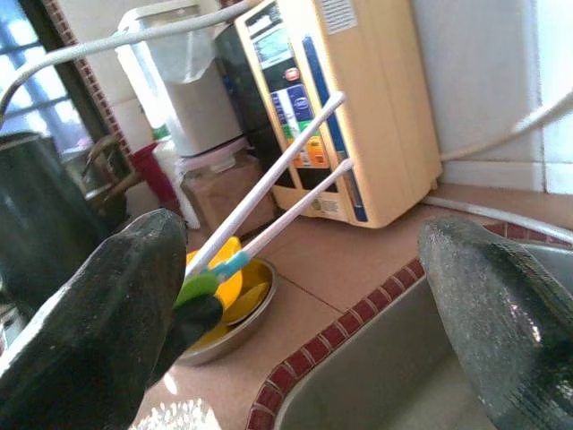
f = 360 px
distance from camera to point <47, 26>?
A. 83.6 centimetres
B. 171.8 centimetres
Answer: A. 83.6 centimetres
Depth to point <301, 262>, please.
A. 123.3 centimetres
B. 45.2 centimetres
C. 203.5 centimetres
D. 74.7 centimetres
Answer: B. 45.2 centimetres
How much distance lies between point <47, 26> and point <396, 273>, point to point?
A. 95.8 centimetres
B. 45.5 centimetres
Answer: A. 95.8 centimetres
distance from camera to point <403, 36>?
A. 40.5 centimetres
B. 81.2 centimetres
Answer: A. 40.5 centimetres
